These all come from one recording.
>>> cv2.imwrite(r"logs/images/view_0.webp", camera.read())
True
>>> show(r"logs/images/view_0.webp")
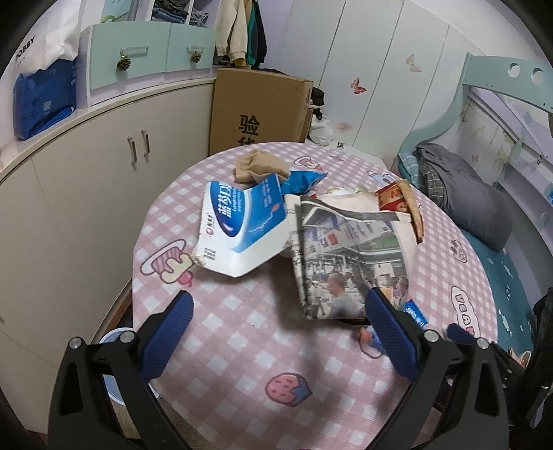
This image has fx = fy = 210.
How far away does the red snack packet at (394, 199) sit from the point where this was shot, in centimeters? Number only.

24.5

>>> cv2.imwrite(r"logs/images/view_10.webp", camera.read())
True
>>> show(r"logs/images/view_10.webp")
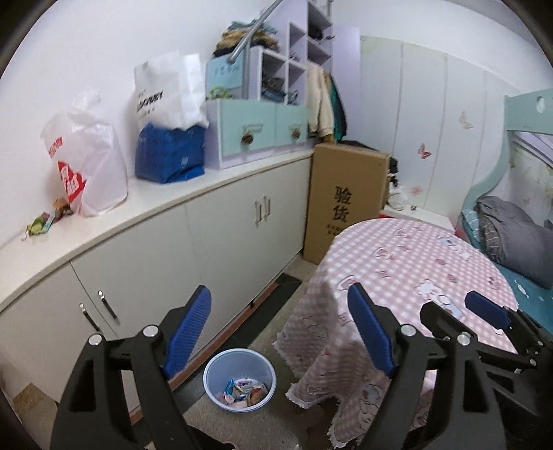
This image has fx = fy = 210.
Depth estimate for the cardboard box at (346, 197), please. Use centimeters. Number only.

123.2

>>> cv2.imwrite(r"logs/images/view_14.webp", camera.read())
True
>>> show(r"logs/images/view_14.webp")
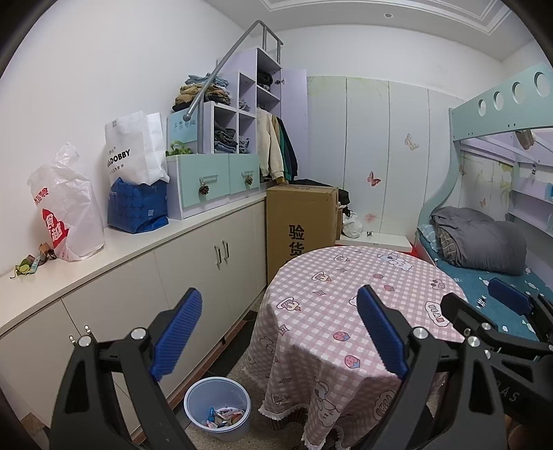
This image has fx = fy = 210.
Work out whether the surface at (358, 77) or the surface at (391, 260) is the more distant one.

surface at (358, 77)

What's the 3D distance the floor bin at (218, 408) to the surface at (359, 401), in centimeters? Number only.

75.6

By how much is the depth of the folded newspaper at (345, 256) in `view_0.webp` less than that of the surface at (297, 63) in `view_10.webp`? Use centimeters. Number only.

84.8

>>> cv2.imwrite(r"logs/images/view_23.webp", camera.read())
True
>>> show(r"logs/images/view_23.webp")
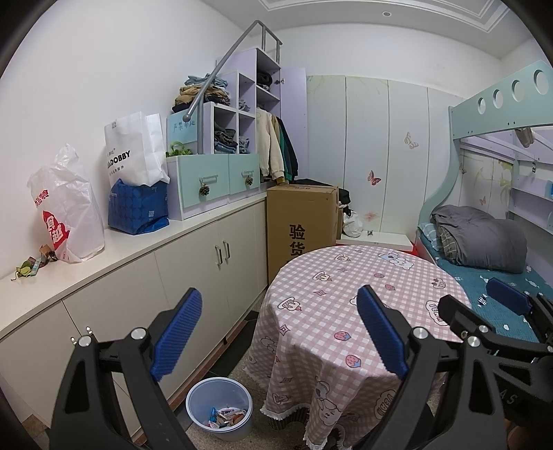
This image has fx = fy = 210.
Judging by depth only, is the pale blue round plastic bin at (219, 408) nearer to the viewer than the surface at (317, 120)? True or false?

True.

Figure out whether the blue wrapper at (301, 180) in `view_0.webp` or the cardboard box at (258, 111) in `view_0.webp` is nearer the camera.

blue wrapper

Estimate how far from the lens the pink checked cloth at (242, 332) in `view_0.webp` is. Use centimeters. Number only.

14.8

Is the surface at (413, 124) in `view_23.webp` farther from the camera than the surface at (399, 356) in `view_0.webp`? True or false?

True.

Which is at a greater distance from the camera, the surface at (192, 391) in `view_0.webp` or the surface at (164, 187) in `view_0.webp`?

surface at (164, 187) in `view_0.webp`

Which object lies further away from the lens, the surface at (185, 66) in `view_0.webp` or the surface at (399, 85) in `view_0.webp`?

surface at (399, 85) in `view_0.webp`

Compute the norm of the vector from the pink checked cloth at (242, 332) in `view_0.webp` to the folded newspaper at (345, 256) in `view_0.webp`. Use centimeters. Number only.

9.7

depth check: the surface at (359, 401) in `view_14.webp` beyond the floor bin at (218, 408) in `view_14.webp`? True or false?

False.

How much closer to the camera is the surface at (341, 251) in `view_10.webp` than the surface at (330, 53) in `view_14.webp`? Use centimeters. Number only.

101.9

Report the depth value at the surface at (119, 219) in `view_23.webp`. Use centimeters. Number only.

74.4

